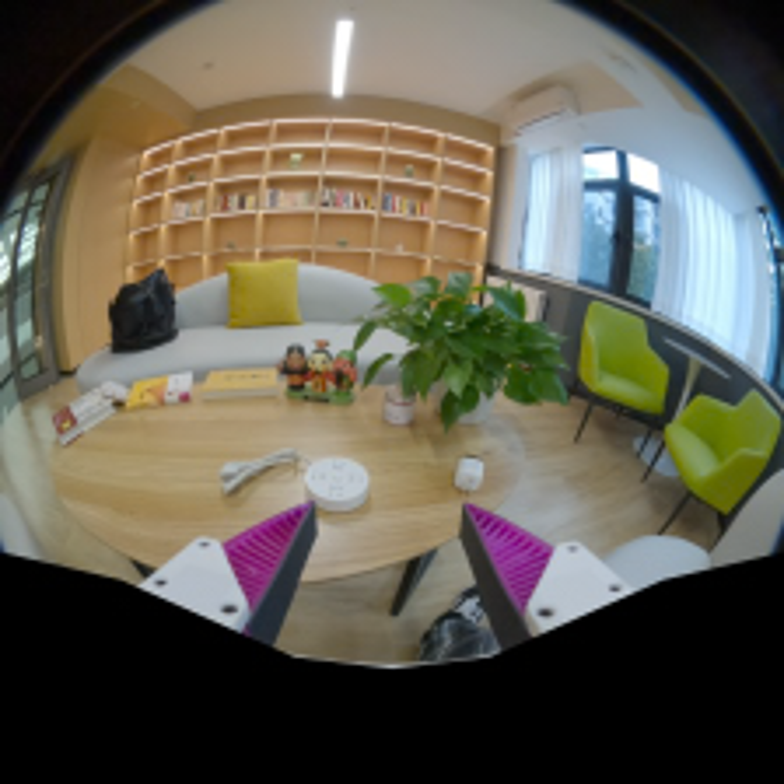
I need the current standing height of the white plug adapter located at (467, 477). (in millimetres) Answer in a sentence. The white plug adapter located at (467, 477) rises 61 millimetres from the tabletop.
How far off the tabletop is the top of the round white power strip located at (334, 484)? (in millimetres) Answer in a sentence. The top of the round white power strip located at (334, 484) is 32 millimetres above the tabletop.
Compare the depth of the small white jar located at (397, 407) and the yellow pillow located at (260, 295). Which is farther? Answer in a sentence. Of the small white jar located at (397, 407) and the yellow pillow located at (260, 295), the camera is farther from the yellow pillow.
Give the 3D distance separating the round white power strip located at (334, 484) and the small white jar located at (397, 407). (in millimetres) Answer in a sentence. The real-world distance between the round white power strip located at (334, 484) and the small white jar located at (397, 407) is approximately 257 millimetres.
